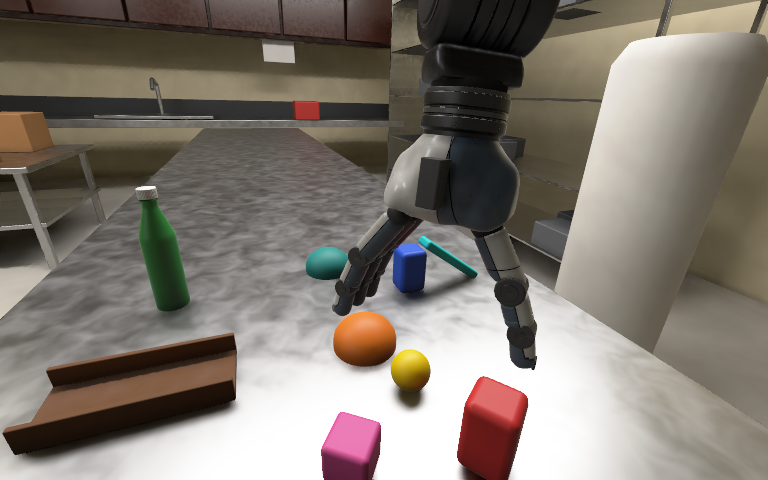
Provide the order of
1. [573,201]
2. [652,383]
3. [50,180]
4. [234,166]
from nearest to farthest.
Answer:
[652,383], [234,166], [573,201], [50,180]

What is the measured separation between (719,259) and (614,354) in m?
2.862

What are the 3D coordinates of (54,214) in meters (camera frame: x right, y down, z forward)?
(-2.424, -0.188, 2.518)

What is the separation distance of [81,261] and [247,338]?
0.534 m

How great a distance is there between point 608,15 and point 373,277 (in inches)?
106.59

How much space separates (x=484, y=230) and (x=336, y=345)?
1.176 ft

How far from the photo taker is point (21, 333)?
54.8 cm

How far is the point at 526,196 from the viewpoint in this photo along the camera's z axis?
4205mm

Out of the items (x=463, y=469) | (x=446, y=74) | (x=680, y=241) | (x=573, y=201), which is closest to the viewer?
(x=446, y=74)

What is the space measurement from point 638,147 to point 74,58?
6251mm

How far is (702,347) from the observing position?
73.61 inches

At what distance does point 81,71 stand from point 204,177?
475.6 centimetres

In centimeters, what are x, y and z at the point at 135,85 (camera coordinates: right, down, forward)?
(-347.2, -215.9, 478.4)

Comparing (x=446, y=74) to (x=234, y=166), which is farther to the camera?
(x=234, y=166)

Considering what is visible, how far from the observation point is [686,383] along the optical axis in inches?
19.23

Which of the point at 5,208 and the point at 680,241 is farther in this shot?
the point at 5,208

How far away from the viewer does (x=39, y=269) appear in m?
2.465

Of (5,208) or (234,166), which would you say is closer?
(234,166)

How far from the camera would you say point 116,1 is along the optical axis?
3.658 meters

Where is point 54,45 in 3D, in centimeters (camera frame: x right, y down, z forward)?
(-418.8, -247.2, 435.2)

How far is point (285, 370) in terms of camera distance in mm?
490

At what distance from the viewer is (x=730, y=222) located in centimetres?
241.8

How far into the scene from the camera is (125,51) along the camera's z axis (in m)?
4.614
